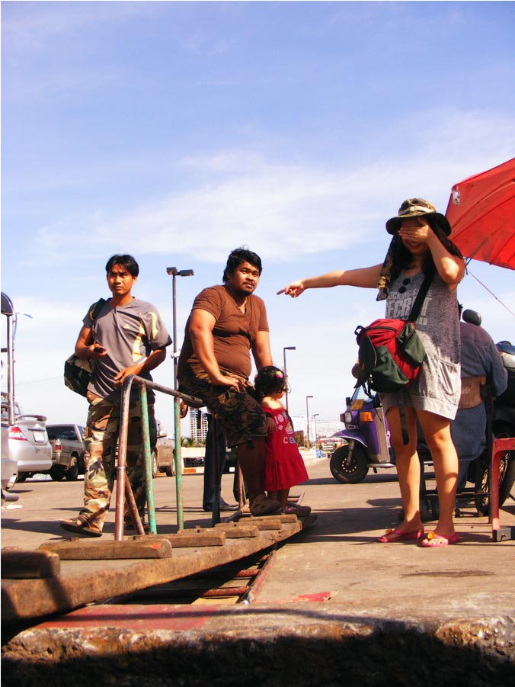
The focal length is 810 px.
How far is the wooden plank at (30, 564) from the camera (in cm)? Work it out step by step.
Opposite edges: (1, 564), (60, 564)
Physical size ~ 16.6 cm
Size in pixels = 60 - 1 = 59 px
Depth = focal length * physical size / size in pixels = 810 * 16.6 / 59 = 227.9 cm
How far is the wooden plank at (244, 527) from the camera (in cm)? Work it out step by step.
Opposite edges: (217, 529), (279, 519)
Physical size ~ 36.1 cm
Size in pixels = sqrt((279 - 217)**2 + (529 - 519)**2) = 63 px
Depth = focal length * physical size / size in pixels = 810 * 36.1 / 63 = 464.1 cm
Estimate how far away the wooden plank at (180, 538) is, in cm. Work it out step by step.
Opposite edges: (148, 538), (225, 534)
Physical size ~ 32.8 cm
Size in pixels = sqrt((225 - 148)**2 + (538 - 534)**2) = 77 px
Depth = focal length * physical size / size in pixels = 810 * 32.8 / 77 = 345.0 cm
